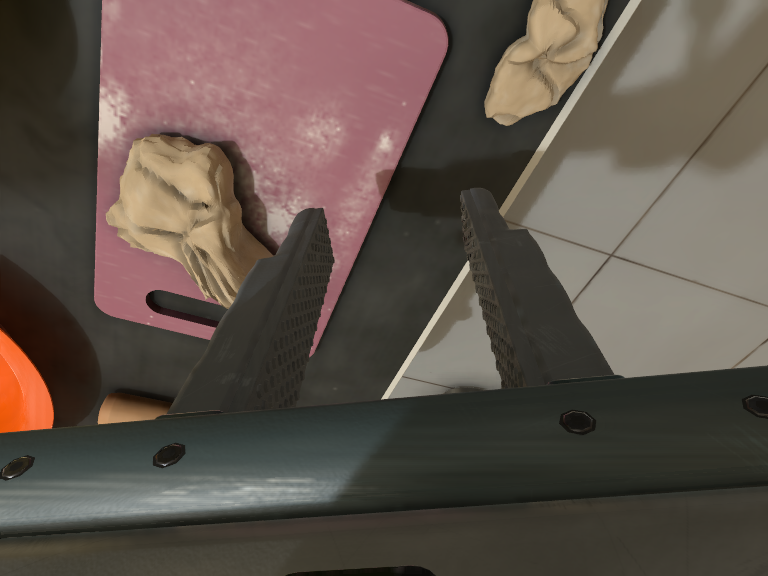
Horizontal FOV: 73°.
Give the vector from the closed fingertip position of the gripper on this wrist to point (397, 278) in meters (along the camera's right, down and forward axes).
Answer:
(0.004, 0.019, 0.106)

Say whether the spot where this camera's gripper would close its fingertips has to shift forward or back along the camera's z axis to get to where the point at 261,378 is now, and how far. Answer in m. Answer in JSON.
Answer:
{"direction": "back", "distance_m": 0.095}

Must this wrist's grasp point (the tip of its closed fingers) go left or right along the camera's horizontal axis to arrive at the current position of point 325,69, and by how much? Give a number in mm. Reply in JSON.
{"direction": "left", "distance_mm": 30}

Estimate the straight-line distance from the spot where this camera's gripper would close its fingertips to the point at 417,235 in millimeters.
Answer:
86

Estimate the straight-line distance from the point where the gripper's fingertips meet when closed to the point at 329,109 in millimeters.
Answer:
72

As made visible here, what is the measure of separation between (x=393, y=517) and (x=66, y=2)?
249 mm

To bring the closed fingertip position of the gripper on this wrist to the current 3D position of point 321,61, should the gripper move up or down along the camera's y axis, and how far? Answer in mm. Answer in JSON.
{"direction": "up", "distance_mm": 74}

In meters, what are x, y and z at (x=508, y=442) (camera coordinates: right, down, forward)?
(0.017, 0.021, 0.069)

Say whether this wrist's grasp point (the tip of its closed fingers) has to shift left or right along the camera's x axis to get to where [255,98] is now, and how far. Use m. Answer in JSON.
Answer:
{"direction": "left", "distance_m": 0.063}

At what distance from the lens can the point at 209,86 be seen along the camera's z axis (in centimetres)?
23.1

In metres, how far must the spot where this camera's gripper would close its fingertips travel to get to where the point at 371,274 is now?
0.105

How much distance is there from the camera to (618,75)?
1.604ft

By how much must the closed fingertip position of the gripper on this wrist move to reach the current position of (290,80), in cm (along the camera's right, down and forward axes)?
(-4.6, -6.8, 2.2)

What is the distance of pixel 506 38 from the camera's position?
22.4 cm

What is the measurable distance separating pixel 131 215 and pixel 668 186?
545mm

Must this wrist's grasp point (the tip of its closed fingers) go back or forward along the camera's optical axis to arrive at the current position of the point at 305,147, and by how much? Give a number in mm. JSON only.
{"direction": "forward", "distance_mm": 43}

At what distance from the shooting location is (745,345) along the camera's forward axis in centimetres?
73.7

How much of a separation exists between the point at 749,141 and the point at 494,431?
611 mm

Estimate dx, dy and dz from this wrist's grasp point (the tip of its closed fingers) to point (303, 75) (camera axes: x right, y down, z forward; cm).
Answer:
(-4.0, -6.9, 2.1)

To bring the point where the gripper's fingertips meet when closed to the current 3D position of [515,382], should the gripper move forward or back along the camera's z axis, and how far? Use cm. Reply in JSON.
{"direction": "back", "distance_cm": 9.8}
